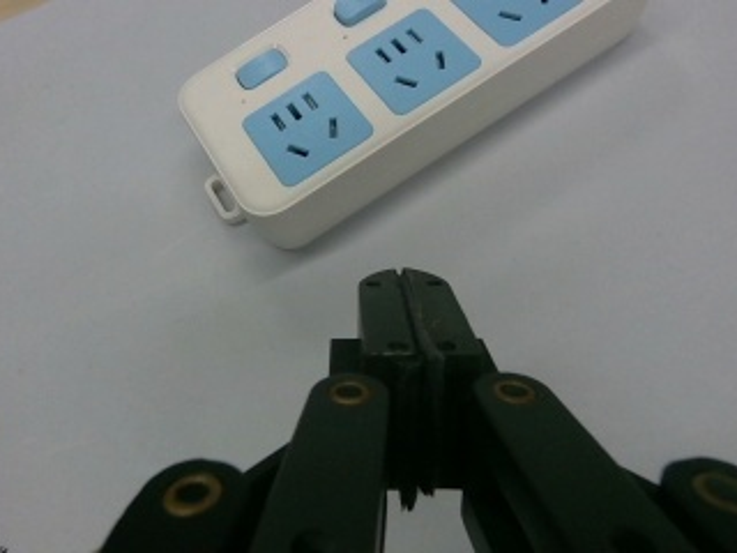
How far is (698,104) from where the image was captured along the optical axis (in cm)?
17.8

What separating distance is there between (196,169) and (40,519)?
0.444 ft

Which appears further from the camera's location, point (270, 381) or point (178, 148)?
point (178, 148)

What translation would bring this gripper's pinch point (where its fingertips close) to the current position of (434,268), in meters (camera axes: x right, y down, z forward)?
(0.015, -0.010, 0.057)

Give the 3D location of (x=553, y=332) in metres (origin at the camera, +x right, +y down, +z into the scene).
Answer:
(0.058, 0.018, 0.158)

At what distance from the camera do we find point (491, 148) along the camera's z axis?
18.4 centimetres

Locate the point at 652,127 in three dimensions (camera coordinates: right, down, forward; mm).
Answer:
(101, -53, 178)

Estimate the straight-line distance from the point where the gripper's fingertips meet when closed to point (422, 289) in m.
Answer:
0.008

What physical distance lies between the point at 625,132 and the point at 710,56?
46 mm

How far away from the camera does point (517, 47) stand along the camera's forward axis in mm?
162

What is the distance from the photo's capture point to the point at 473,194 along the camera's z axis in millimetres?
179

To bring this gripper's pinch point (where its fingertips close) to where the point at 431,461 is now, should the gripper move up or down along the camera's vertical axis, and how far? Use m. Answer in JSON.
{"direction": "down", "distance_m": 0.022}

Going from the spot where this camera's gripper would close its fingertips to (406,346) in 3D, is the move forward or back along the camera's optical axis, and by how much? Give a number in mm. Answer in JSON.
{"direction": "back", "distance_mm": 30}

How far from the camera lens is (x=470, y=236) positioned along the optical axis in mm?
173

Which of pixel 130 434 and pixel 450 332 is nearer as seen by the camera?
pixel 450 332

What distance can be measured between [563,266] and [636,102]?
7.1 cm

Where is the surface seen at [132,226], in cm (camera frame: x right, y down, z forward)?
(-9.4, -2.0, 19.6)

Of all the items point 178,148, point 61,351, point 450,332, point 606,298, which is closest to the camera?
point 450,332

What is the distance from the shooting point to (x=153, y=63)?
8.96 inches

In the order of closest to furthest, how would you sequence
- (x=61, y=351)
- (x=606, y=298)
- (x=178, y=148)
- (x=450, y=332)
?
(x=450, y=332) < (x=606, y=298) < (x=61, y=351) < (x=178, y=148)

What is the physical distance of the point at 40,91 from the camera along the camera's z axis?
0.233 metres

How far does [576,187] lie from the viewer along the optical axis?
17.4 centimetres

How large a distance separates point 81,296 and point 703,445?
0.699 ft

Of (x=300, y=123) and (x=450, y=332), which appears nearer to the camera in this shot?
(x=450, y=332)

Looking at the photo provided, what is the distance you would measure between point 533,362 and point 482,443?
0.092m

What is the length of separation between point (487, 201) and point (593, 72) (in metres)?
0.068

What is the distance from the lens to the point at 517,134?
0.606ft
